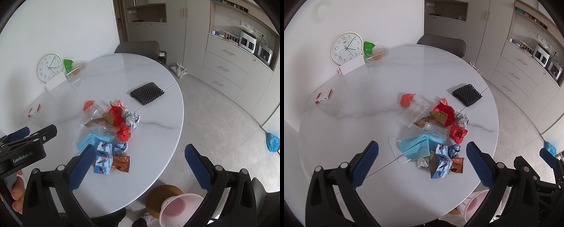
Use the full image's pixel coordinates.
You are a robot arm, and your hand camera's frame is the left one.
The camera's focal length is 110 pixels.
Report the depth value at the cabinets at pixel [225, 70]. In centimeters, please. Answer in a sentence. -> The cabinets at pixel [225, 70] appears at a camera distance of 116.3 cm.
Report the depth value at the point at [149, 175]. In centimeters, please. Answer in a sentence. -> The point at [149, 175] appears at a camera distance of 28.2 cm.
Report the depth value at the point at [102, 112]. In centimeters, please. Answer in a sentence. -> The point at [102, 112] appears at a camera distance of 44.5 cm.
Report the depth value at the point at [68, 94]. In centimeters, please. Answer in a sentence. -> The point at [68, 94] appears at a camera distance of 57.5 cm.
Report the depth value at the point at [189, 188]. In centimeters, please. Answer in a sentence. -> The point at [189, 188] appears at a camera distance of 76.7 cm.
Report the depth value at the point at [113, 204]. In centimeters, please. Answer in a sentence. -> The point at [113, 204] appears at a camera distance of 22.8 cm.
